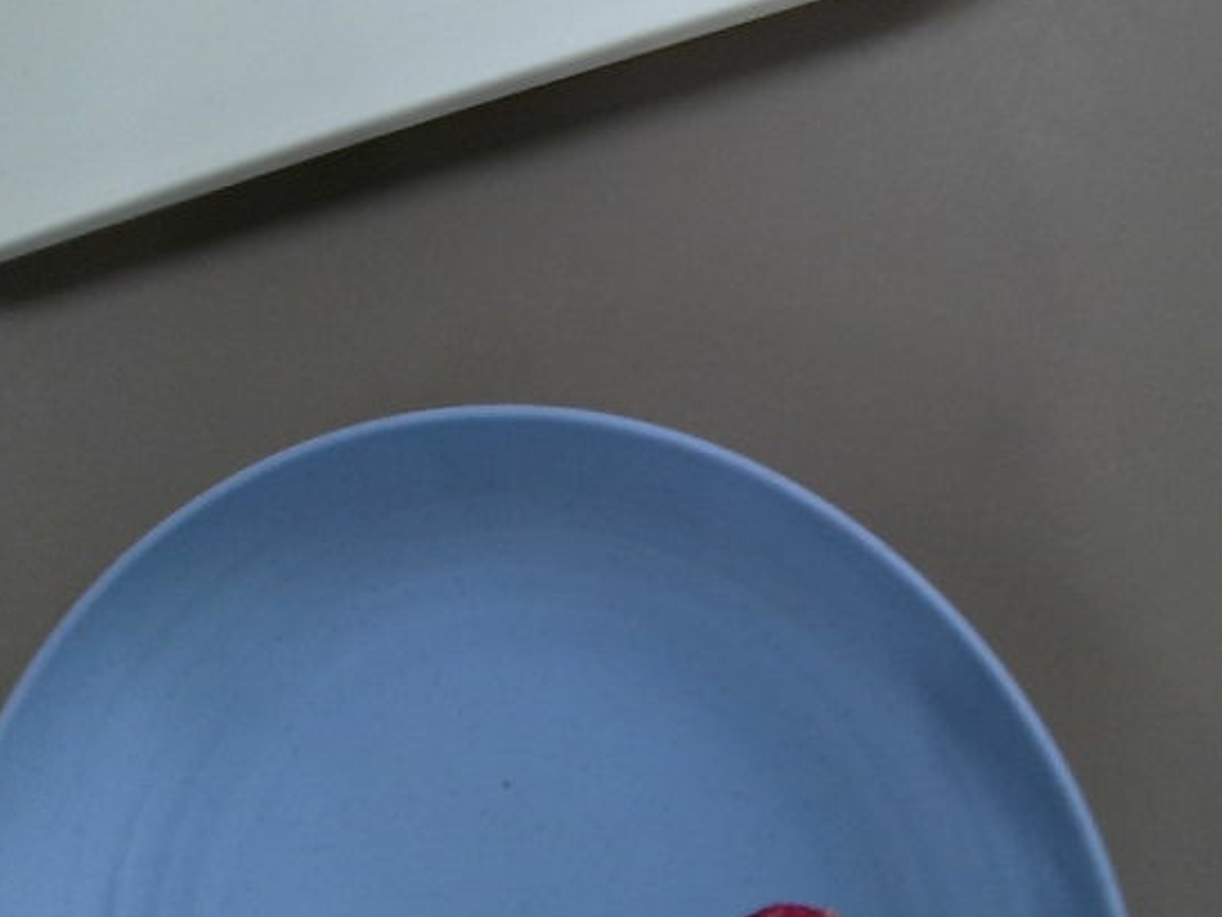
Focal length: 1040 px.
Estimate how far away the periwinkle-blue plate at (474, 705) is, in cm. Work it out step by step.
Physical size ~ 19.2 cm
Edges: (7, 708), (1028, 708)
Size in pixels = 1028 - 7 = 1021 px
Distance from the camera = focal length * physical size / size in pixels = 1040 * 19.2 / 1021 = 19.6 cm
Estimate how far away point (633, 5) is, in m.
0.233
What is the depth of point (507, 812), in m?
0.212
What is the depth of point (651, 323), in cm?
22.6
